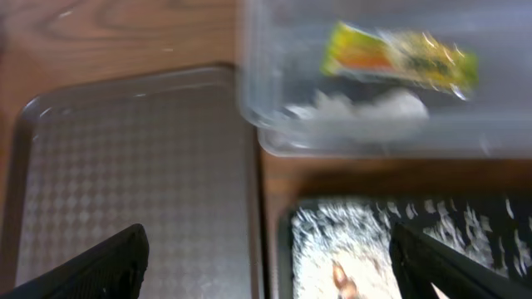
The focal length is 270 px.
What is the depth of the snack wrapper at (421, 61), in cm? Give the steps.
True size ≈ 13.4 cm
Opposite edges: (328, 45), (477, 71)
Apparent size = √((477 - 328)² + (71 - 45)²) = 151 px
Depth = focal length × true size / apparent size = 270 × 13.4 / 151 = 24.0 cm
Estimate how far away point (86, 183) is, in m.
0.309
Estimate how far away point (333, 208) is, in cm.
25.5
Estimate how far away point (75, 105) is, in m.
0.332
